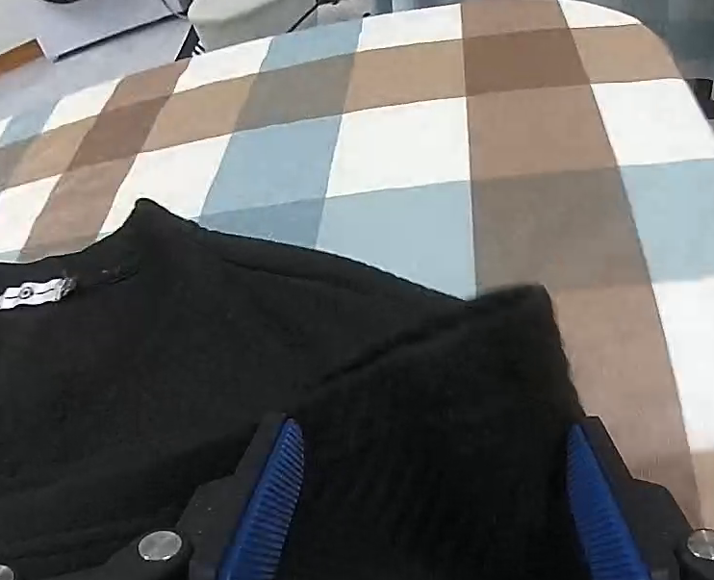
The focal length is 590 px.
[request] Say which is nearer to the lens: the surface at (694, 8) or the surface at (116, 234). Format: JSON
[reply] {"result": "surface at (116, 234)"}
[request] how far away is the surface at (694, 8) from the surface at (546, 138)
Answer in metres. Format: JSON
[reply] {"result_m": 0.698}
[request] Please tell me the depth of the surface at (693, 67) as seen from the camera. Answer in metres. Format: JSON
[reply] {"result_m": 0.773}
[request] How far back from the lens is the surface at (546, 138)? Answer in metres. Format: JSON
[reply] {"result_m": 0.236}
